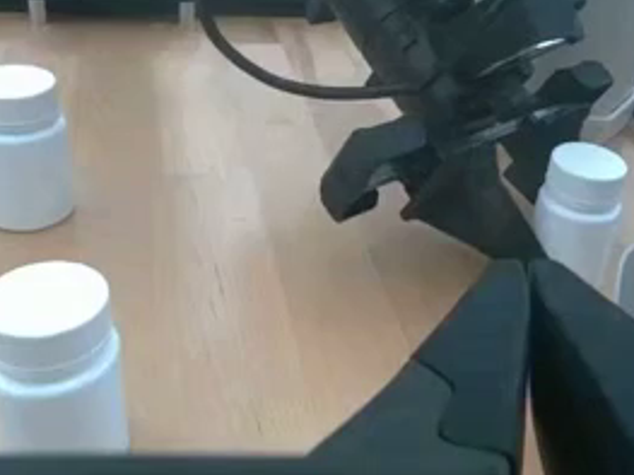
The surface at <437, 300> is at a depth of 15 in.
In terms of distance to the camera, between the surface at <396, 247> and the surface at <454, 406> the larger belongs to the surface at <396, 247>.
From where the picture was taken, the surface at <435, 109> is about 14 in away.
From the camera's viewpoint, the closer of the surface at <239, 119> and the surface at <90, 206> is the surface at <90, 206>.
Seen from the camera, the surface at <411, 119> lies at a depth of 14 in.
